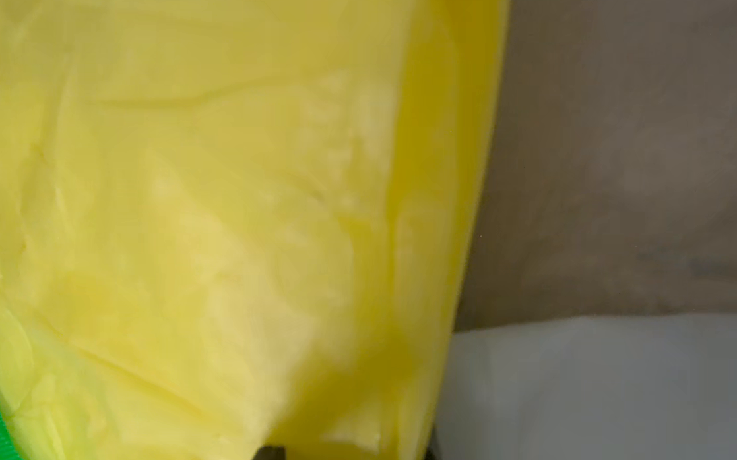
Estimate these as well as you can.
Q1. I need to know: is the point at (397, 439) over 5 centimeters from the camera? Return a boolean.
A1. True

